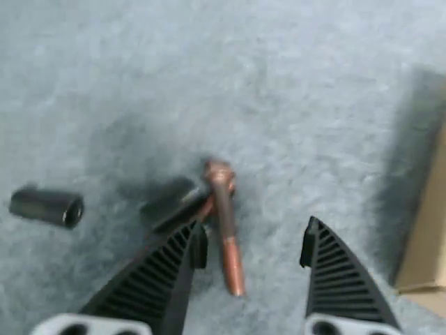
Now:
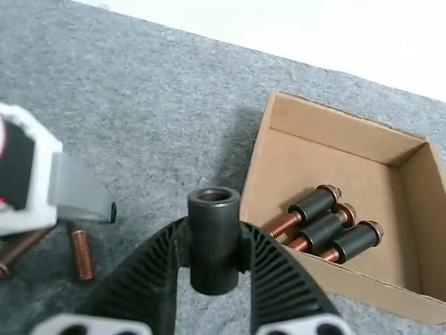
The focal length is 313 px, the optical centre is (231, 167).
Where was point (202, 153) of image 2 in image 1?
[366, 137]
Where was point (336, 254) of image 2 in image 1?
out of view
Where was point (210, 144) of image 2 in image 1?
[376, 125]
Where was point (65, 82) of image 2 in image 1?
[204, 33]
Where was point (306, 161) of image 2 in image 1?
out of view
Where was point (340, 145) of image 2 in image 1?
out of view
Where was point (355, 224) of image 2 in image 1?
out of view
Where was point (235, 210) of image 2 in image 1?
on the gripper
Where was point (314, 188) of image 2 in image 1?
out of view
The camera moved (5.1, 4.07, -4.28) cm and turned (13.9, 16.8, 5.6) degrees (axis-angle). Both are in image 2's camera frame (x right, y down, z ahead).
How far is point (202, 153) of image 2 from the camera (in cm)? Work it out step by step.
Match in image 1: (366, 137)
Lens distortion: small
Corrected for the turn = (366, 137) rotated by (-13.9, -16.8, -5.6) degrees = (267, 205)
Disparity in x = 267 - 202 = 65 px
Pixels from centre = 267 - 231 = 36 px
Depth = (focal length * move right - pixels from centre * move ahead) / disparity = (313 * 5.1 - 36 * (-4.28)) / 65 = (1596.3 - (-154.08)) / 65 = 1750.38 / 65 = 26.9 cm
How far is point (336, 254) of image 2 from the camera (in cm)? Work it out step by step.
Match in image 1: out of view, so can't triangulate
Estimated depth ≈ 21.5 cm
